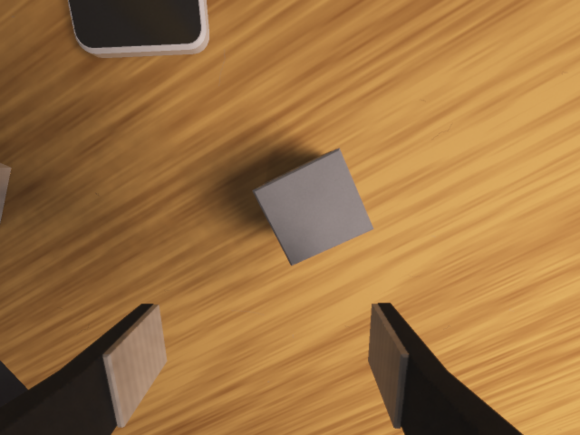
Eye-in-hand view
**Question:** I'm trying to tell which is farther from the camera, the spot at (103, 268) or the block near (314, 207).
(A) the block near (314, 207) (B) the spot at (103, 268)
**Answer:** (B) the spot at (103, 268)

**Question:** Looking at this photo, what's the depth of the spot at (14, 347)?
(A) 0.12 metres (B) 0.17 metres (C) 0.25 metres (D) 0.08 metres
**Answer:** (B) 0.17 metres

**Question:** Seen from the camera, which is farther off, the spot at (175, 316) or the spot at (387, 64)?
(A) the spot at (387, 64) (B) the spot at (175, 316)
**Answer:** (B) the spot at (175, 316)

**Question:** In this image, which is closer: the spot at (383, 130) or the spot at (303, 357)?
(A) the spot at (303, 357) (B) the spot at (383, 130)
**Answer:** (B) the spot at (383, 130)

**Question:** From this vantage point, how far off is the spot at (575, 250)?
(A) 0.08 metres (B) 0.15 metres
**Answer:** (B) 0.15 metres

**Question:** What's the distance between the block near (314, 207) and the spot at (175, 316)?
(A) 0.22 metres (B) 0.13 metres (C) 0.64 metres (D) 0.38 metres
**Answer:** (B) 0.13 metres

